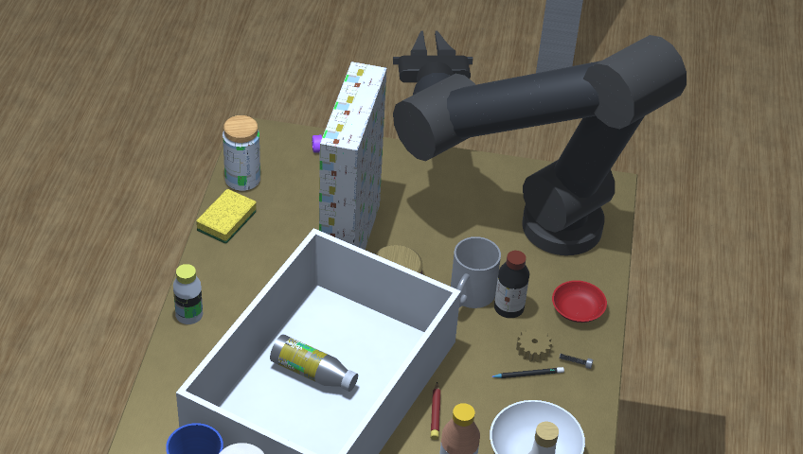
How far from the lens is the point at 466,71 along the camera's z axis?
2.50 meters

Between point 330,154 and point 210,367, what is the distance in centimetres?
36.1

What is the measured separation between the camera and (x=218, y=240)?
250.4cm

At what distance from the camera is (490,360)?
235.0 centimetres

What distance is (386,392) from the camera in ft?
7.04

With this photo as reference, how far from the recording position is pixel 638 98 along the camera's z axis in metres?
2.18

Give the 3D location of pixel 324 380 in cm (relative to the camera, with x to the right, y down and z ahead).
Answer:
(-11.6, 23.2, 226.9)

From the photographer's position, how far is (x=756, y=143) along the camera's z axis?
4164 mm

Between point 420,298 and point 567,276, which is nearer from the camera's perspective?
point 420,298

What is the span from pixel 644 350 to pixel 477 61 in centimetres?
113.6

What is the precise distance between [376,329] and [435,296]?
0.417 ft

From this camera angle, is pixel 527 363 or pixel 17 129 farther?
pixel 17 129

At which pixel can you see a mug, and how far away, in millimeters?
(475,271), 2364 millimeters

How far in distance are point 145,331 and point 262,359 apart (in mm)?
1320

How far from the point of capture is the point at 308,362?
227.3 cm

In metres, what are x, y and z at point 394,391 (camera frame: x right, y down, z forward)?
(-0.010, 0.236, 2.164)

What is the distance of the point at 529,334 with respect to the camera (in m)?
2.37

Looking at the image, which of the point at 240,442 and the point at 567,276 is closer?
the point at 240,442
